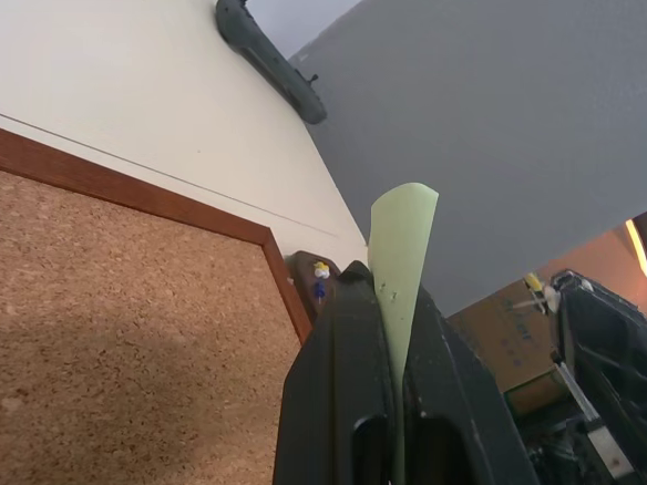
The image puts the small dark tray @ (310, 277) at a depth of 32 cm.
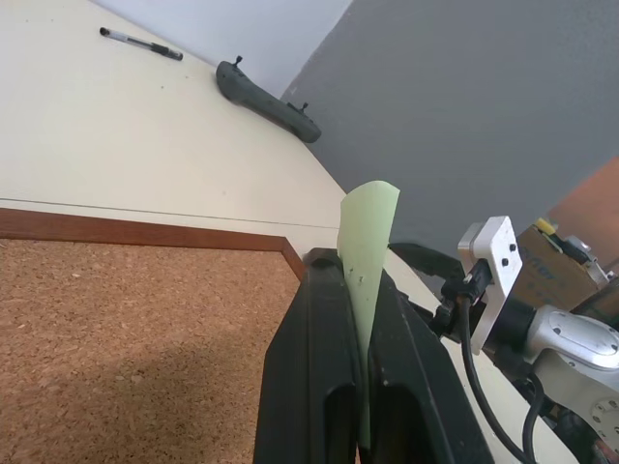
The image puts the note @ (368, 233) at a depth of 8 cm.
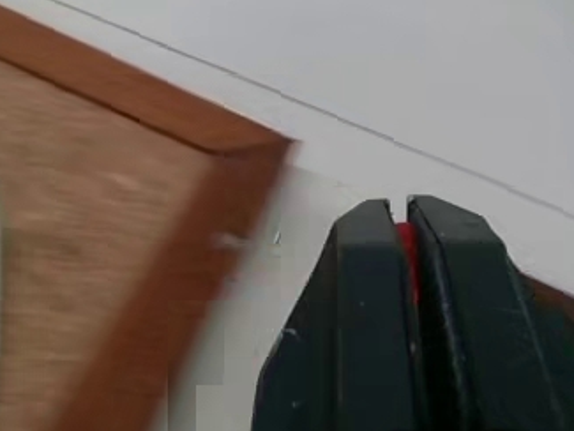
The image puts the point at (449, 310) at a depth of 7 cm.
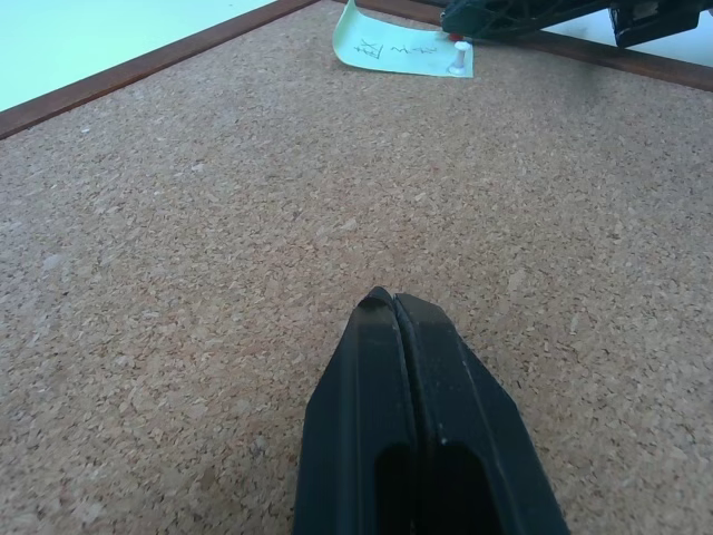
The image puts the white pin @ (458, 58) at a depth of 20 cm.
